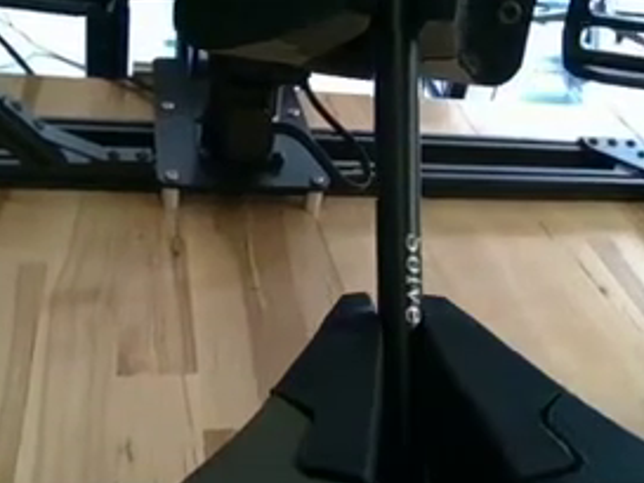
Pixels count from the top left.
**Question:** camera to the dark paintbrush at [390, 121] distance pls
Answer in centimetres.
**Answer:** 10.0 cm

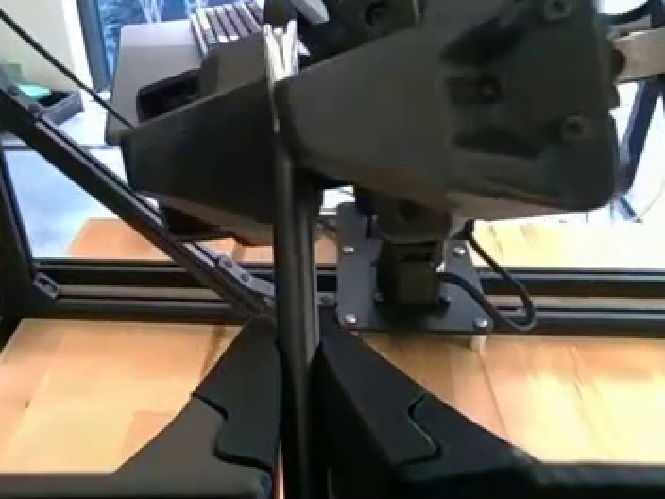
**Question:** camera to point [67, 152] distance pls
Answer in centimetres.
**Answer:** 45.9 cm

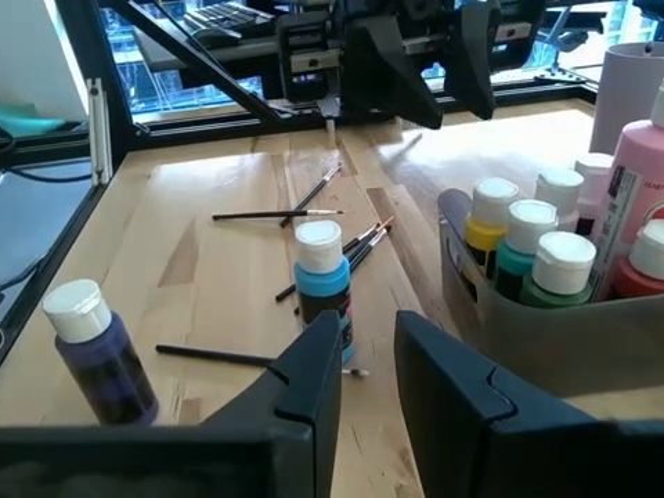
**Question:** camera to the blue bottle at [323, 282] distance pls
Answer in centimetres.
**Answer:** 26.3 cm

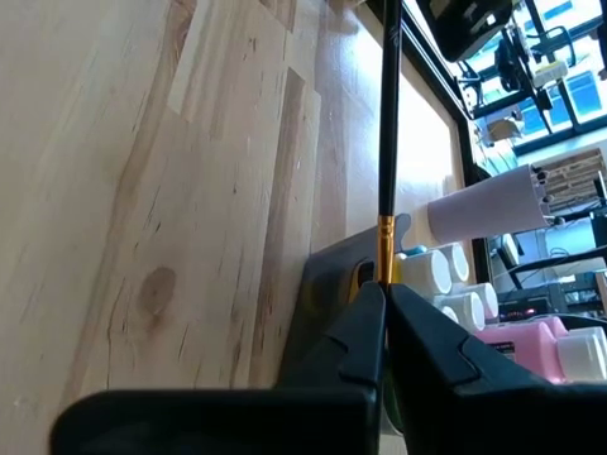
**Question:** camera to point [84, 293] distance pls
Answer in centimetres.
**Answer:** 18.9 cm

